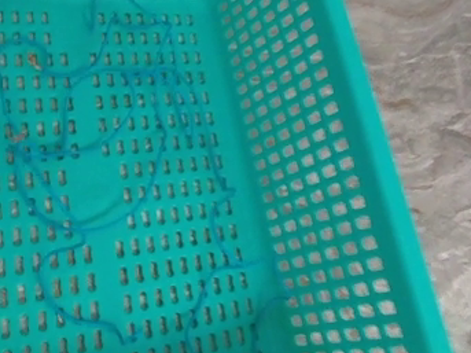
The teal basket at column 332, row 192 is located twenty-one centimetres from the end effector's fingertips.
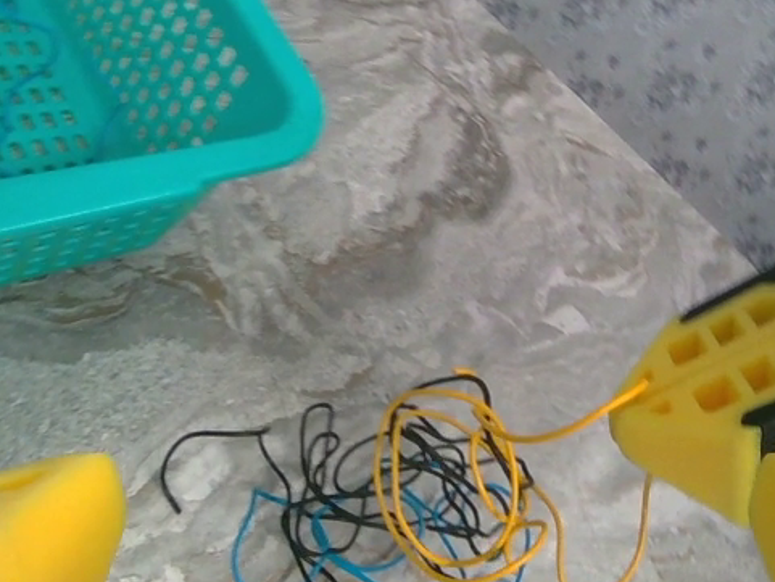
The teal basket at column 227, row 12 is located twenty-one centimetres from the end effector's fingertips.
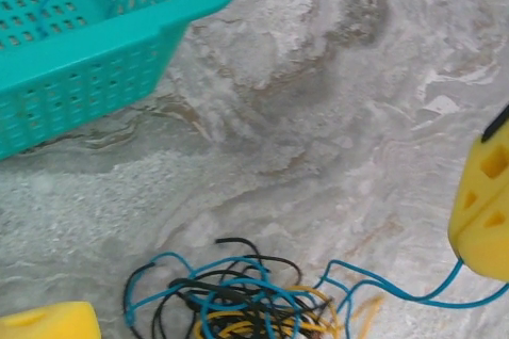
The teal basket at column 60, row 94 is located seventeen centimetres from the end effector's fingertips.
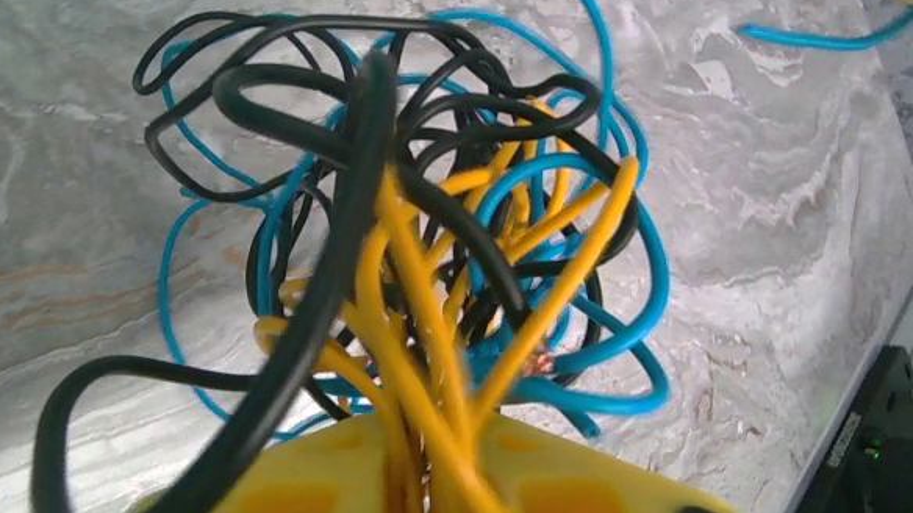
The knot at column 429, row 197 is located four centimetres from the end effector's fingertips.
